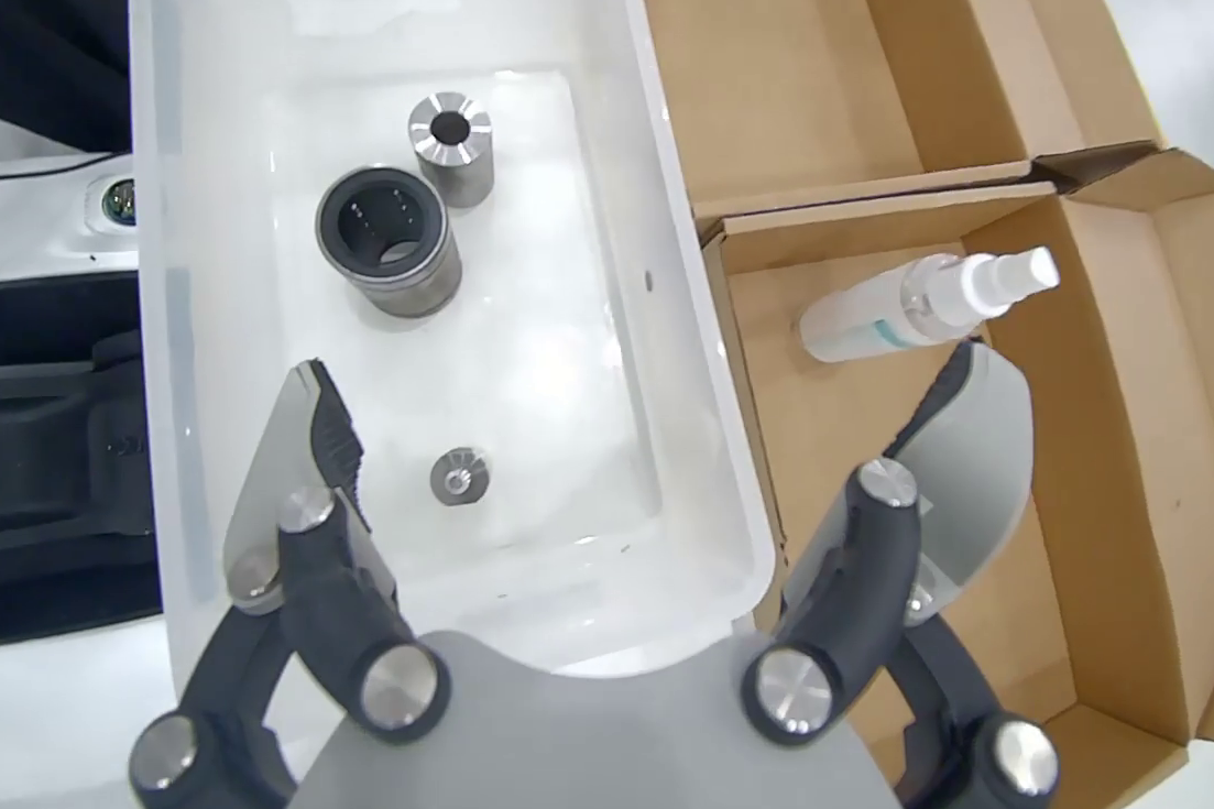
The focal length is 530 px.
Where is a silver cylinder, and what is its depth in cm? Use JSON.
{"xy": [451, 145], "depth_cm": 24.5}
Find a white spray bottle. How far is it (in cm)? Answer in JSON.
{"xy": [927, 305], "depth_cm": 21.5}
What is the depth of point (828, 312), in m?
0.282
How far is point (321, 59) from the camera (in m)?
0.273
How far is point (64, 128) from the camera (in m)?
0.523
